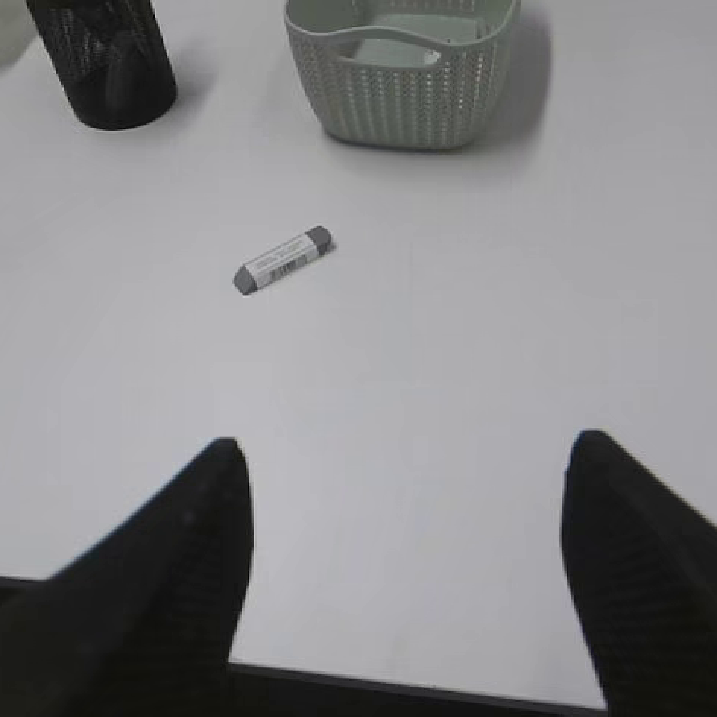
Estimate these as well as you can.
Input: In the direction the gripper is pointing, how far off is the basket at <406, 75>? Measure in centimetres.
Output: 38.9 cm
